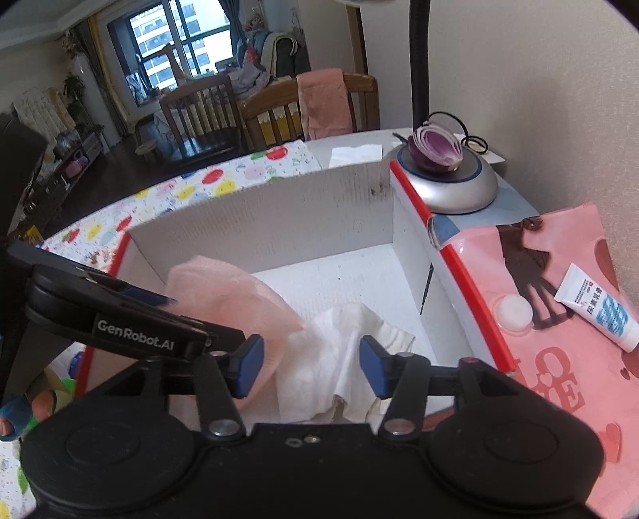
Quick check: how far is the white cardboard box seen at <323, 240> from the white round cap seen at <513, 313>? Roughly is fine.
200 mm.
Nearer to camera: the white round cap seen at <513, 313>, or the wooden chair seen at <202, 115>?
The white round cap.
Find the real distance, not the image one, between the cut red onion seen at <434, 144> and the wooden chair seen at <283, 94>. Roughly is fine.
674 mm.
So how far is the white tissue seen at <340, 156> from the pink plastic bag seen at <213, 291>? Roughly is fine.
347 mm.
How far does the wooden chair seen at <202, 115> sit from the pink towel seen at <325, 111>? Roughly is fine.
1040 mm.
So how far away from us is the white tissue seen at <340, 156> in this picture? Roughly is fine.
460 mm.
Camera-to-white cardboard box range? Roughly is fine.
305 mm.
